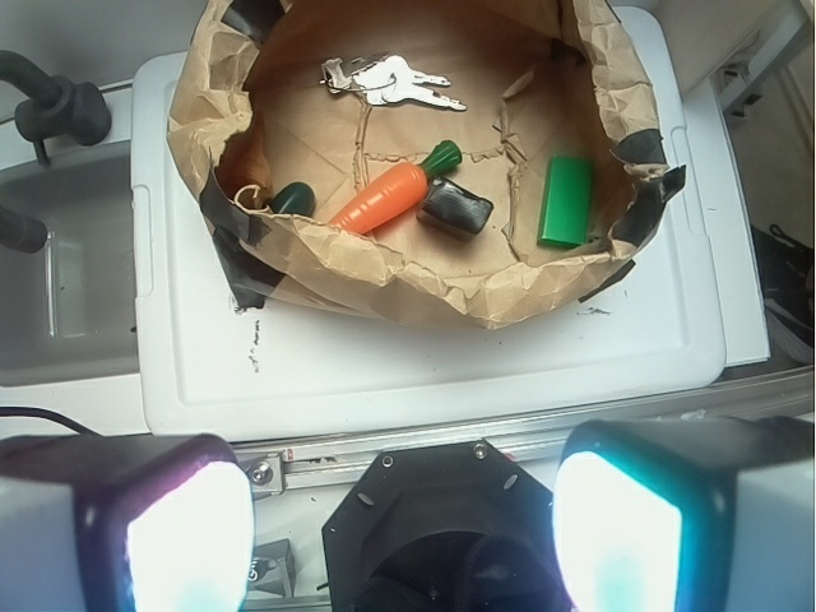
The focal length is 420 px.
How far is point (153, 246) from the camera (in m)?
0.305
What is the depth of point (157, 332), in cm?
29.8
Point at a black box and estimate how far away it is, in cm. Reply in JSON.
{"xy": [455, 205], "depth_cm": 25.4}
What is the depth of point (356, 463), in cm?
28.6
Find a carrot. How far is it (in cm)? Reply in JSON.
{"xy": [384, 196], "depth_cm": 27.6}
